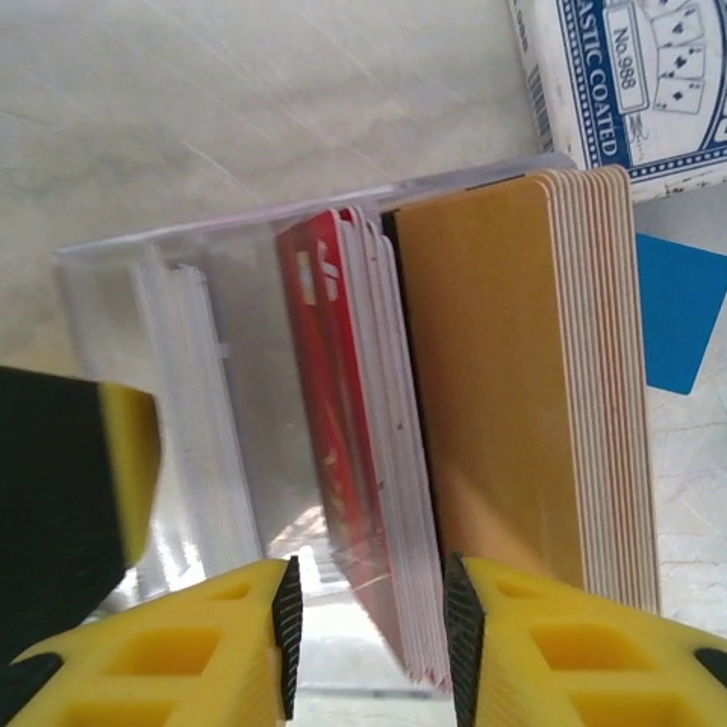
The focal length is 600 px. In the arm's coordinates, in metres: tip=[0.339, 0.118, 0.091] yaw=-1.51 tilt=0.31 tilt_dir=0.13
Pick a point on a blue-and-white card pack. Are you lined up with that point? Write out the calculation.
Blue-and-white card pack: pixel (683, 91)
Spot straight below the gripper: (375, 447)
Offset right in the image ~ 0.071 m
Offset up in the image ~ 0.089 m
Image right, in the arm's axes = (cos(yaw), sin(yaw)) = (cos(-1.51), sin(-1.51)) = (0.061, -0.998)
Image up, in the arm's axes = (-sin(yaw), cos(yaw)) = (0.998, 0.061)
Move = offset right * image right + offset up * image up = 0.071 * (0.061, -0.998) + 0.089 * (0.998, 0.061) = (0.093, -0.065) m
New position = tip + move = (0.339, 0.118) + (0.093, -0.065) = (0.432, 0.053) m
Length of the move = sqrt(0.093**2 + (-0.065)**2) = 0.113 m
Lined up (within 0.02 m)? 0.113 >= 0.02, so no
